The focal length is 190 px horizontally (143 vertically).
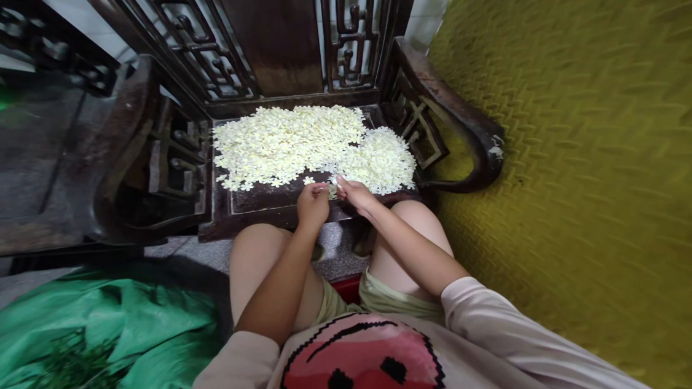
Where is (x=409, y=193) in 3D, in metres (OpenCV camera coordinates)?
(0.176, -0.005, 0.541)

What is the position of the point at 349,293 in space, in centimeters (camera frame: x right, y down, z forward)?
(0.7, 29.2, 44.7)

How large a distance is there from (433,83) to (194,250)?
1.071 metres

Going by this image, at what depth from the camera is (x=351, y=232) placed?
0.826 meters

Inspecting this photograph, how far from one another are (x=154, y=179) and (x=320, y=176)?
344 mm

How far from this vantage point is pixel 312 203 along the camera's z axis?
0.330 m

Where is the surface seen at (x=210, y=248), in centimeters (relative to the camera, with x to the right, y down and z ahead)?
(-55.4, 29.2, 79.3)

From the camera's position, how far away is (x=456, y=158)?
45.2 cm

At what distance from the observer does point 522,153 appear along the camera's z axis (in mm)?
292

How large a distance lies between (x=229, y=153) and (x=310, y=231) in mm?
422

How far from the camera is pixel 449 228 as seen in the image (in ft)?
1.758

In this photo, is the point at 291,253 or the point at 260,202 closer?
the point at 291,253

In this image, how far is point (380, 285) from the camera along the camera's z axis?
38.0 centimetres

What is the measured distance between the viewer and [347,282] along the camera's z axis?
496 mm

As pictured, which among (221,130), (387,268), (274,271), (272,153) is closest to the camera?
(274,271)

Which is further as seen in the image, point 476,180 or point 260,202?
point 260,202

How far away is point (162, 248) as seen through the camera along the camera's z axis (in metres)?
0.790

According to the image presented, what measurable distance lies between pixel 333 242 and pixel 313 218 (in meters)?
0.536

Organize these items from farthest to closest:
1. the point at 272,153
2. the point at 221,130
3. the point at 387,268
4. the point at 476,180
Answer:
the point at 221,130, the point at 272,153, the point at 387,268, the point at 476,180

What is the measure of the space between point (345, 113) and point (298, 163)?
0.276m

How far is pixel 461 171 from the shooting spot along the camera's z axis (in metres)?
0.446

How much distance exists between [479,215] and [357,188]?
26.2cm

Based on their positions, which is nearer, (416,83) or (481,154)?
(481,154)
